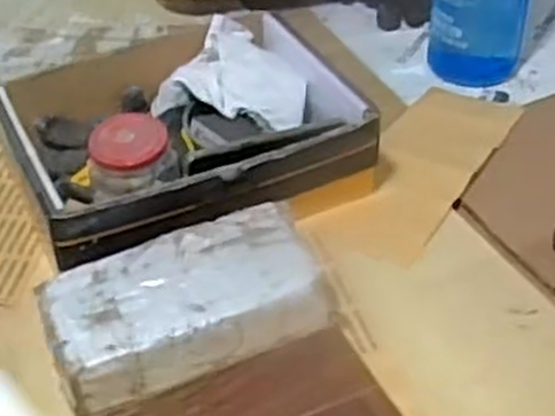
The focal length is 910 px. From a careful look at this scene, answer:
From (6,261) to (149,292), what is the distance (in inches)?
8.07

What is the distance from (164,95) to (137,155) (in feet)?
0.446

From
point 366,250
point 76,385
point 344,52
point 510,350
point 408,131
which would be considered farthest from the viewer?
point 344,52

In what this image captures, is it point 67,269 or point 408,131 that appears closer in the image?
point 67,269

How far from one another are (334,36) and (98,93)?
0.342 meters

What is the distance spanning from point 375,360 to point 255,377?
0.272m

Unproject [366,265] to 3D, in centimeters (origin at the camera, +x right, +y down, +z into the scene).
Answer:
(7.7, 4.9, 79.5)

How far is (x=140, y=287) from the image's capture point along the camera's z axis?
694mm

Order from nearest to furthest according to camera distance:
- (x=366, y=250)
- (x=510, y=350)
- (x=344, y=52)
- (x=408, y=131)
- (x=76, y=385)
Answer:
(x=76, y=385), (x=510, y=350), (x=366, y=250), (x=408, y=131), (x=344, y=52)

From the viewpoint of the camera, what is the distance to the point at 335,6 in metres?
1.165

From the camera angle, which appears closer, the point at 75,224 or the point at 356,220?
the point at 75,224

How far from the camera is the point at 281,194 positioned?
773mm

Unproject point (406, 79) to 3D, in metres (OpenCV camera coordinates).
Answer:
(0.147, -0.147, 1.038)

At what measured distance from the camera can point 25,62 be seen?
3.227ft

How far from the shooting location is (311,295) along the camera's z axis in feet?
2.241

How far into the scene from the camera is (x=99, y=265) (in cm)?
71.1

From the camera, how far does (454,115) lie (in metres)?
0.985

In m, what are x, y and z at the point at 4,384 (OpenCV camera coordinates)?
(-0.123, 0.079, 0.410)

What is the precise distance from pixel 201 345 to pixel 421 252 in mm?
233

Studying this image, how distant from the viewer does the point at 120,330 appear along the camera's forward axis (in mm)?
663

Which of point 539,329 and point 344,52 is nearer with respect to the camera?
point 539,329

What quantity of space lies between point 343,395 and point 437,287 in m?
0.353

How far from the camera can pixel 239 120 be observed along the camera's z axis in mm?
874
